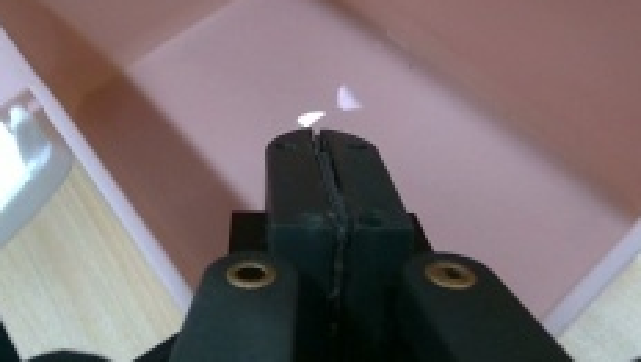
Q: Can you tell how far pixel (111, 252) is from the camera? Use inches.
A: It's about 9.1 inches away.
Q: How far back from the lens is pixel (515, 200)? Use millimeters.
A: It's roughly 233 millimeters from the lens.
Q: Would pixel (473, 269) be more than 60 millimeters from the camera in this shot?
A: Yes.
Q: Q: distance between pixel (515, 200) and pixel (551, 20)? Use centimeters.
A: About 6.7 centimeters, straight-line.
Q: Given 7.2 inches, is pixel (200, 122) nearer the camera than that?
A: No.
